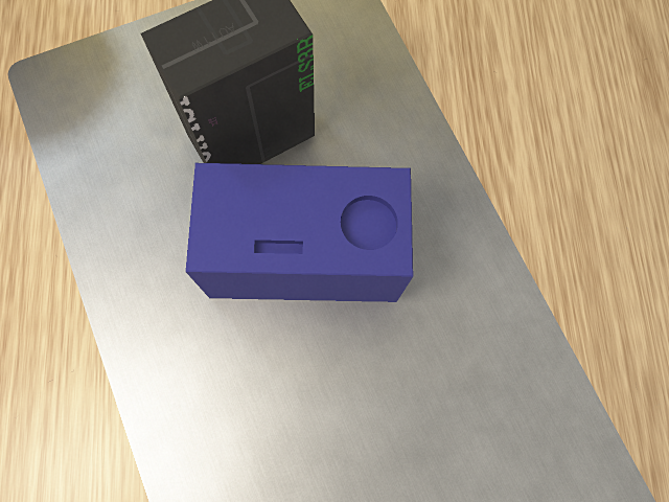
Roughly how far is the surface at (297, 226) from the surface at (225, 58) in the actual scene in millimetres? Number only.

74

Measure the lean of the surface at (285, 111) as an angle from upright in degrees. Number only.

0

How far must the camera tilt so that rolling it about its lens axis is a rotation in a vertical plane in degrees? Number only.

74

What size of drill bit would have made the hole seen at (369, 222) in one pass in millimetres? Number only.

25

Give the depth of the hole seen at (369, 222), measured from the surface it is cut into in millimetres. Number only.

5

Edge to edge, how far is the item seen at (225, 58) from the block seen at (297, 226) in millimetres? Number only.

11

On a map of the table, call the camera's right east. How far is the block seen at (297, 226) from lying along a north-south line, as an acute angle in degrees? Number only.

86

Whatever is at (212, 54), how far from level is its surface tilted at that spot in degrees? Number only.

0

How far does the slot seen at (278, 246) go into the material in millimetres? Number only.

4

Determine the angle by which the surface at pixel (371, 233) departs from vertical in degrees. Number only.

90

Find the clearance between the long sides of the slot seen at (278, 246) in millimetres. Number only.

6

